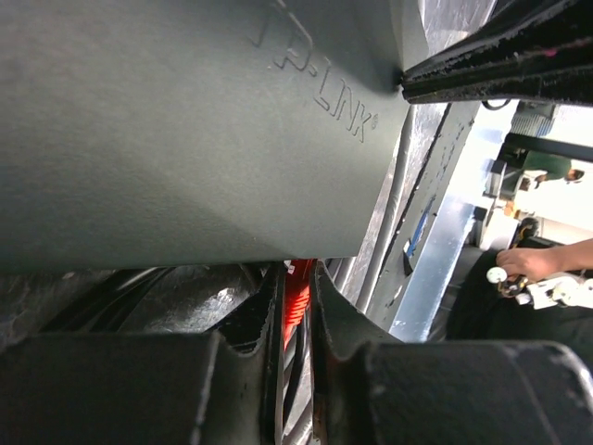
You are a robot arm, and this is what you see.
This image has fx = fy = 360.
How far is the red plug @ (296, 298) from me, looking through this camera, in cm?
13.9cm
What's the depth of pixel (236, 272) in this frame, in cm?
13.6cm
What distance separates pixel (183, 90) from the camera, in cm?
6.0cm
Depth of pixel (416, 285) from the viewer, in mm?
466mm
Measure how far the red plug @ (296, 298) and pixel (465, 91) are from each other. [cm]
9.4cm
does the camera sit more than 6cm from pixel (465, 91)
Yep
